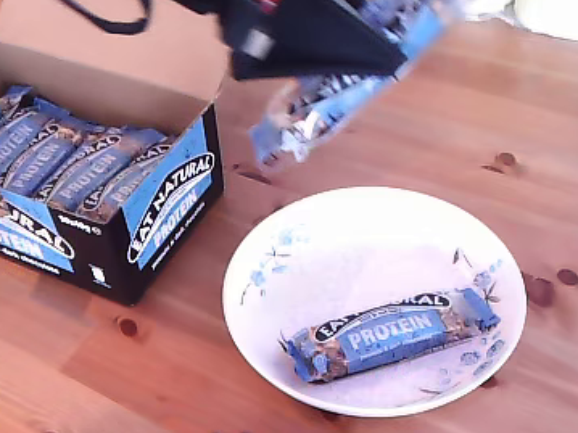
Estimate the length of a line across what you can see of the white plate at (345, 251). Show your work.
True span ~ 19.2 cm
Opposite edges: (222, 301), (525, 301)
Span in the image = 525 - 222 = 303 px
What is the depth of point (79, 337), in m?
0.527
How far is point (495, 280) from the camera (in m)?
0.486
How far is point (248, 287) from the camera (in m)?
0.512
